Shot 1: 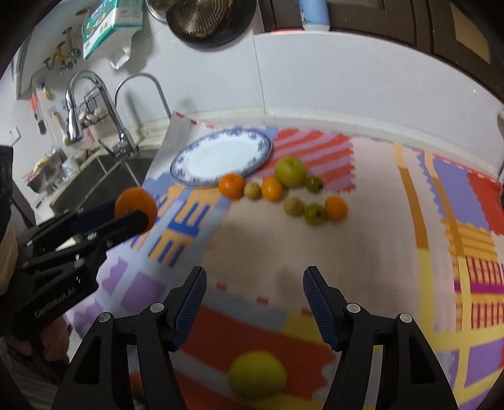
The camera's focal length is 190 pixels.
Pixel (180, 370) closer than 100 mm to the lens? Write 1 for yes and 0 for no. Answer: 0
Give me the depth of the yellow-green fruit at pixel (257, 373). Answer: About 117 mm.
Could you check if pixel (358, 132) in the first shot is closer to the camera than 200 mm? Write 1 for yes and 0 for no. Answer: 0
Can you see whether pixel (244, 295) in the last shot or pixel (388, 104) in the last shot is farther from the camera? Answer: Pixel (388, 104) in the last shot.
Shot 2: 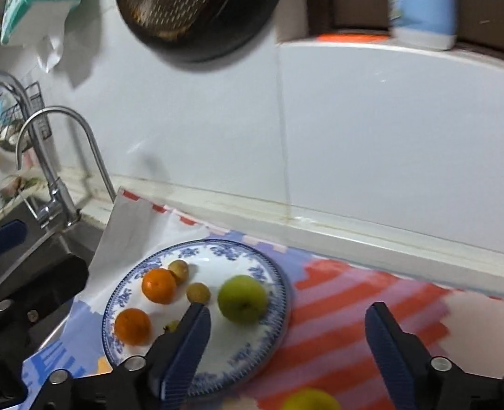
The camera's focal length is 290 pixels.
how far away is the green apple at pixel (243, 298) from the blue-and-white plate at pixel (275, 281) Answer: About 59 mm.
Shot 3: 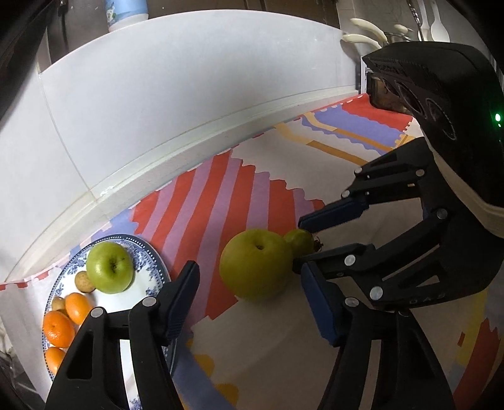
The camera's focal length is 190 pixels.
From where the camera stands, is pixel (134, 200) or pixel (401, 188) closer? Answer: Pixel (401, 188).
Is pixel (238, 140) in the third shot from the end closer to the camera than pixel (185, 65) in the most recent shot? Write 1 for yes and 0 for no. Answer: 0
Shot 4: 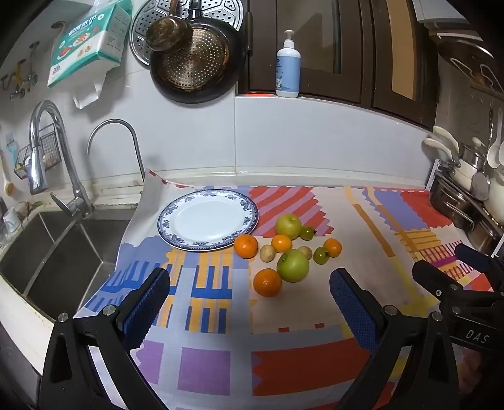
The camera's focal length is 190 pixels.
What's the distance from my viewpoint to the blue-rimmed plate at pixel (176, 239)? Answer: About 349 mm.
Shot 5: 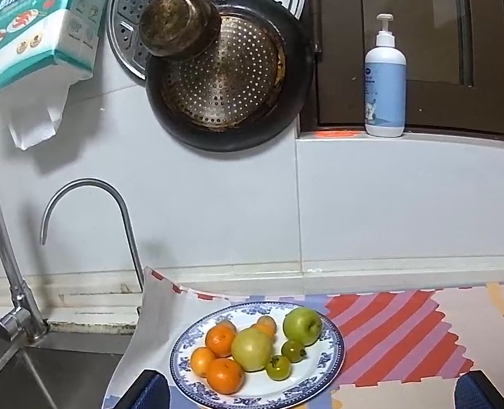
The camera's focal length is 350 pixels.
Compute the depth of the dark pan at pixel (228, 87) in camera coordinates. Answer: About 429 mm.
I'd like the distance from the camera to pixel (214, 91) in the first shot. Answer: About 425 mm.
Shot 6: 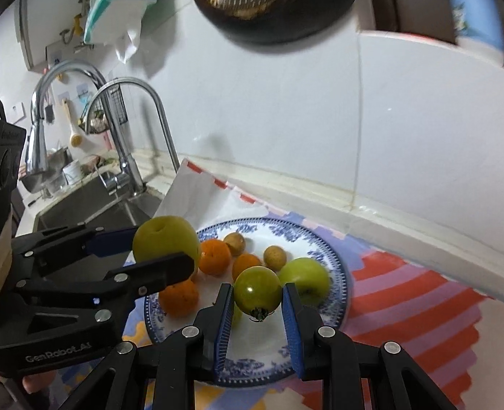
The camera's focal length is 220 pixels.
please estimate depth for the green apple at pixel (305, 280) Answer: About 177 mm.
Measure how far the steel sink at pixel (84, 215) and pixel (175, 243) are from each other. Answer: About 565 mm.
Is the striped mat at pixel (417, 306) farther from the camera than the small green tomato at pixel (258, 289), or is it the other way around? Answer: The striped mat.
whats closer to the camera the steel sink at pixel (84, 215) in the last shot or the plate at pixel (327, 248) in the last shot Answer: The plate.
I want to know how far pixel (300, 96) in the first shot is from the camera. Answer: About 366 mm.
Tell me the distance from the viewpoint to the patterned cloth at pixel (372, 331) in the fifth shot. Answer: About 425 mm.
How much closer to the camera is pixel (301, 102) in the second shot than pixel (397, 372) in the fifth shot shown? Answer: 76 mm.
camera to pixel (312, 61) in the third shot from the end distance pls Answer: About 399 mm.
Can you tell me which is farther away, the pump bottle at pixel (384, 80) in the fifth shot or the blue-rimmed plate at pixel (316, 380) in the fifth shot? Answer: The pump bottle.
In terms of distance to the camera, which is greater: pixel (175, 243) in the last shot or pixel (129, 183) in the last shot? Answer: Pixel (129, 183) in the last shot.
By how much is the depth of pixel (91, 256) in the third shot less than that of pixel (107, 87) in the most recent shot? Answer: 99 mm.
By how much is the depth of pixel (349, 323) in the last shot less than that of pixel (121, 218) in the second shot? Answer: 199 mm.
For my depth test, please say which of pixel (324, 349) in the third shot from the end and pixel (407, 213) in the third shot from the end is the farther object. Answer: Pixel (407, 213) in the third shot from the end.
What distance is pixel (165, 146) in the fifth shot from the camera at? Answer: About 506 mm.
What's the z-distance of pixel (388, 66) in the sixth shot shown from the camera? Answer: About 150 mm.
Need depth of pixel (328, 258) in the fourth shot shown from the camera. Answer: About 306 mm.
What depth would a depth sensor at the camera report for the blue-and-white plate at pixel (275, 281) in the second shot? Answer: About 310 mm.
